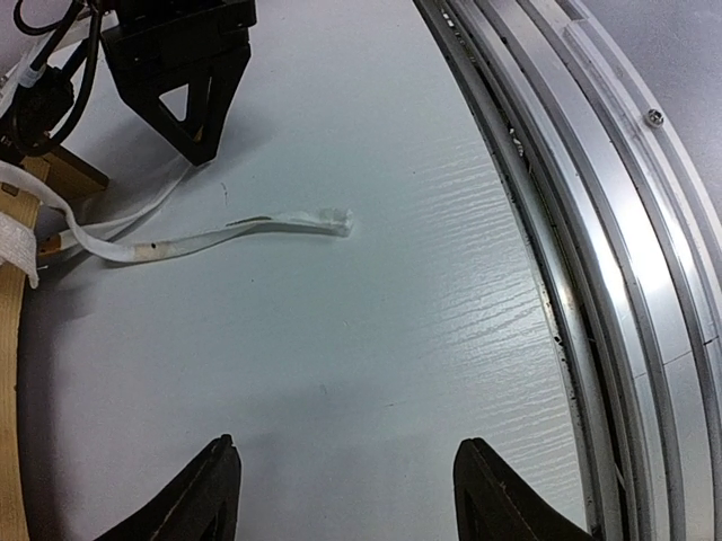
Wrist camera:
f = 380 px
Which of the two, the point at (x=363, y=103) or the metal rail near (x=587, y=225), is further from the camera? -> point at (x=363, y=103)
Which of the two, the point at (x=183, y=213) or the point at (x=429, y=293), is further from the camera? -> point at (x=183, y=213)
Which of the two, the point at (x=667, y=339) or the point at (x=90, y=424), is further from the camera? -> point at (x=90, y=424)
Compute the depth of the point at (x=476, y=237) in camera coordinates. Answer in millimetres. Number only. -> 180
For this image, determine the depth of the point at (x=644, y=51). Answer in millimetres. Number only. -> 173
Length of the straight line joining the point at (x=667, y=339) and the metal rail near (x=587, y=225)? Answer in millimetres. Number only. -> 69
